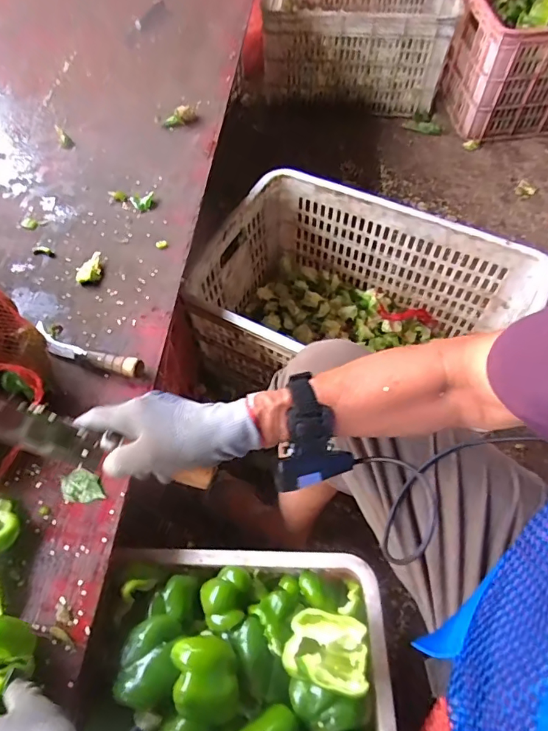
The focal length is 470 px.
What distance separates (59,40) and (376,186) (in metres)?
0.832

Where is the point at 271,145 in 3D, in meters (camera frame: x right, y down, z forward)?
(-0.011, -0.643, 1.384)

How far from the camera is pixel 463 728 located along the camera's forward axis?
29.0cm

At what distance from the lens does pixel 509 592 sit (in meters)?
0.322

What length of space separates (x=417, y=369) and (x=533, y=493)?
207mm

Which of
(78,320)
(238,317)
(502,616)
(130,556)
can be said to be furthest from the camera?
(238,317)

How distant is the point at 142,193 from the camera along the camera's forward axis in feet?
2.544

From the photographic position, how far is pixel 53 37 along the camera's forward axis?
1.049 metres

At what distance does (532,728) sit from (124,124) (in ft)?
3.250

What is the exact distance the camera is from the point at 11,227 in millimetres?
745

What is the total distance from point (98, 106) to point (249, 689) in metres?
1.001

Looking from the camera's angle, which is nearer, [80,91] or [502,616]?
[502,616]

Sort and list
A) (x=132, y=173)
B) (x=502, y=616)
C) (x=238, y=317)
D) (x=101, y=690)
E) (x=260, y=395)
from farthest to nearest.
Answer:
1. (x=132, y=173)
2. (x=238, y=317)
3. (x=101, y=690)
4. (x=260, y=395)
5. (x=502, y=616)

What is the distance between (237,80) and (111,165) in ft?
2.753

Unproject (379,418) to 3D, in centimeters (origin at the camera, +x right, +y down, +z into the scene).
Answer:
(8.9, 4.6, 40.5)

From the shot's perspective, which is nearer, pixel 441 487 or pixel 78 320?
pixel 441 487

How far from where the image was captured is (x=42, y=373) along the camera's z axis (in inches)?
22.28

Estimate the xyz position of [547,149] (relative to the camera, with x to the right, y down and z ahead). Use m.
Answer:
(0.721, -0.570, 1.287)

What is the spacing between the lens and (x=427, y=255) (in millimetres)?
873

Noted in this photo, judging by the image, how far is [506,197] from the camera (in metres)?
1.223

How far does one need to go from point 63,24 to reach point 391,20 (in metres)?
0.777

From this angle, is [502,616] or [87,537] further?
[87,537]

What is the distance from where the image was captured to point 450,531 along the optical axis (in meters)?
0.463
